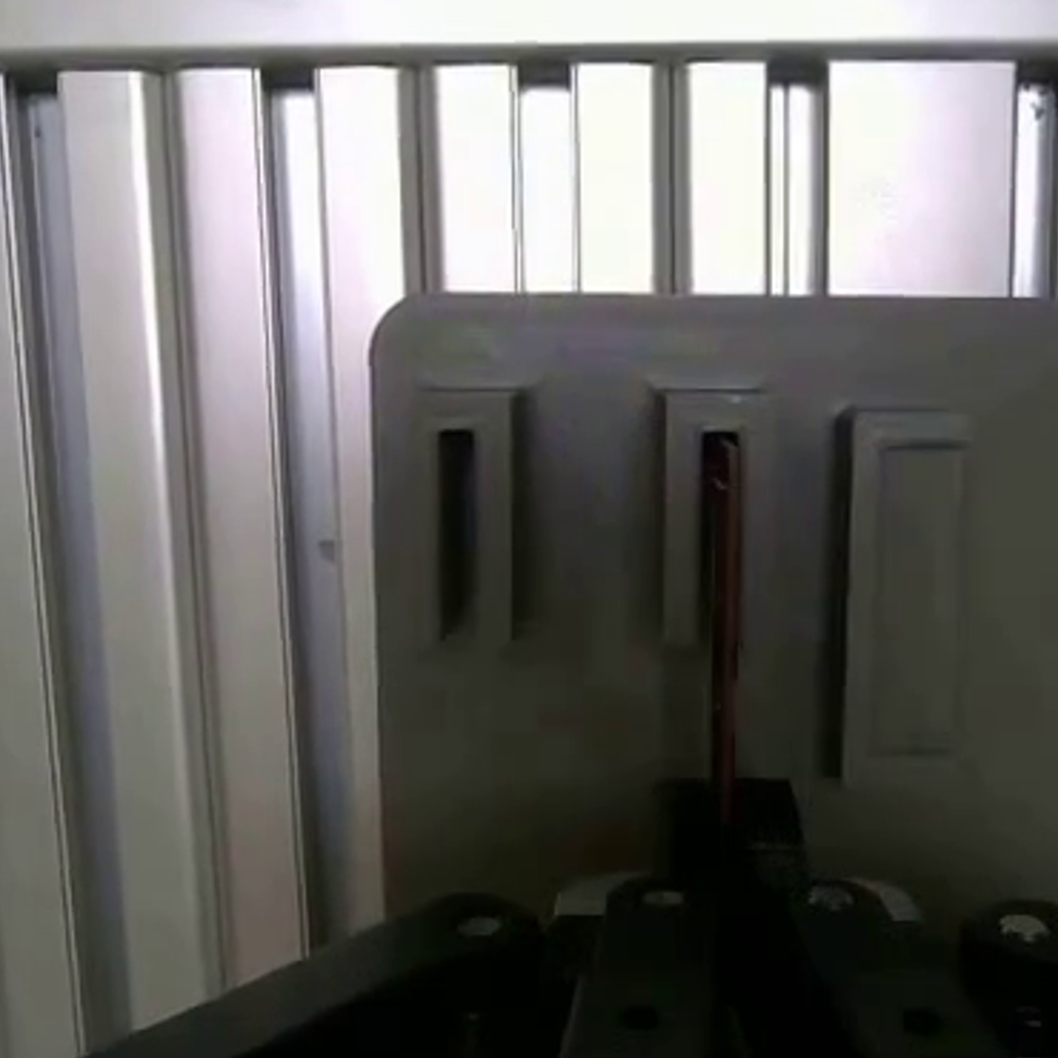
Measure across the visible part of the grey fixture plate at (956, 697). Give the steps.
Actual size: about 10.0 cm
Edges: (954, 913), (961, 301)
Size in the image = sqrt((961 - 954)^2 + (913 - 301)^2) = 612 px
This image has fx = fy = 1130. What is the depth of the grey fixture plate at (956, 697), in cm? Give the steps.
Depth = focal length * actual size / size in the image = 1130 * 10.0 / 612 = 18.5 cm
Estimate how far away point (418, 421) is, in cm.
15.4
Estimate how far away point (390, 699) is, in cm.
17.9
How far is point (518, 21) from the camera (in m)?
0.17
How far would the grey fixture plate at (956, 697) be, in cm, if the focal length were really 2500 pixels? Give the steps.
Depth = focal length * actual size / size in the image = 2500 * 10.0 / 612 = 40.8 cm
